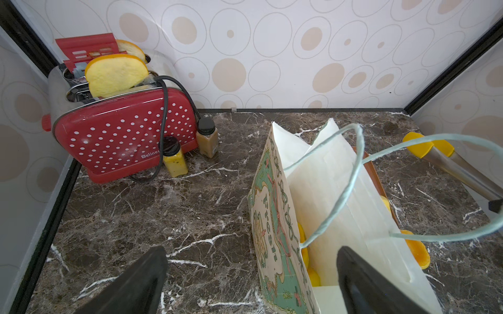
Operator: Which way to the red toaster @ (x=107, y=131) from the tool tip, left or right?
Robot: I'd say left.
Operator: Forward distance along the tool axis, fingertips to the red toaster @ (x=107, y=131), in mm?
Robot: Something like 250 mm.
